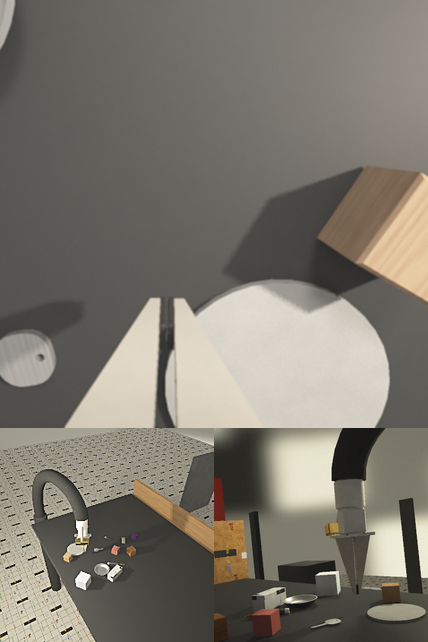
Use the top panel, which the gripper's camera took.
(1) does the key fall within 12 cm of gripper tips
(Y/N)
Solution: Y
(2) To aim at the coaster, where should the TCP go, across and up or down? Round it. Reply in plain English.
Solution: The move is 6 cm right and 4 cm down.
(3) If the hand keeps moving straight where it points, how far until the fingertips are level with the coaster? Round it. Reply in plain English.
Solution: 3 cm more.
